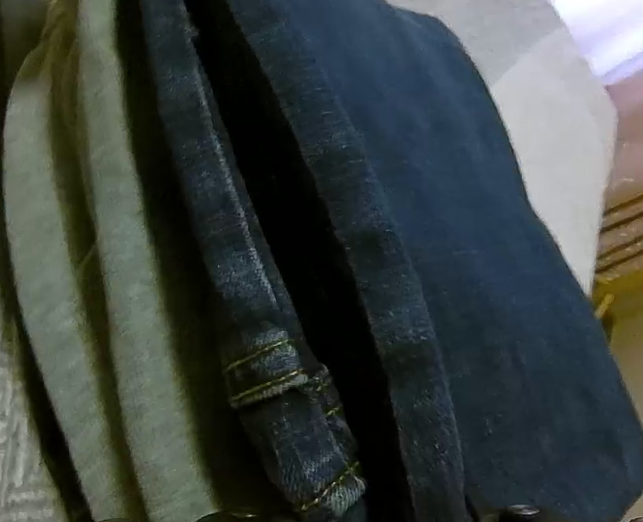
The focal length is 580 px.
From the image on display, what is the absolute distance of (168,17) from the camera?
125mm

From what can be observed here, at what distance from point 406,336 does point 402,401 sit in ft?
0.038

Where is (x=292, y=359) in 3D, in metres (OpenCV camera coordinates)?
(-0.005, 0.017, 0.099)

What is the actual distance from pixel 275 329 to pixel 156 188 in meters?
0.054

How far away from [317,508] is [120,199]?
83mm

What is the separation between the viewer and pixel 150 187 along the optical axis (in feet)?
0.436

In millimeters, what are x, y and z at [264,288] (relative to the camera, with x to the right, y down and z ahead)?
(-10, 5, 102)

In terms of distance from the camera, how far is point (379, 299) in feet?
0.339

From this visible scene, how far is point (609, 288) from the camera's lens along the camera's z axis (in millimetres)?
1619

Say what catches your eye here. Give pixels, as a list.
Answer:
- jeans (383, 180)

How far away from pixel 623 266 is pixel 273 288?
1.715m

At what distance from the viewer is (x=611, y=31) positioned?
52.35 inches

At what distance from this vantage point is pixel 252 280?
10.2 centimetres

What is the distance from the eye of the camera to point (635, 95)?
136.3cm

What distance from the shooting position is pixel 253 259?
10.3 centimetres
